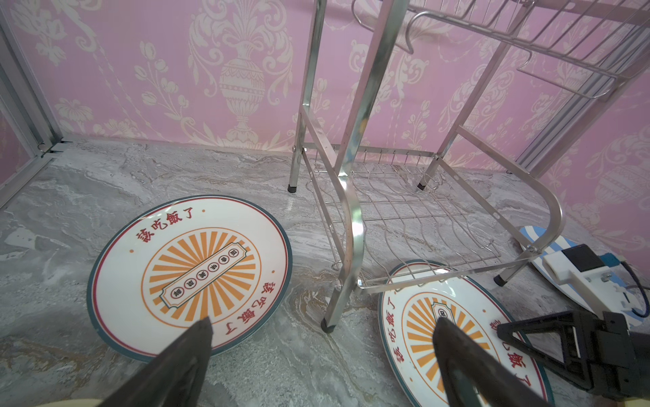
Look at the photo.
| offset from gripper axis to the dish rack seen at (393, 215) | right 14 centimeters, then down 14 centimeters |
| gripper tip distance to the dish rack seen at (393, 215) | 37 centimeters |
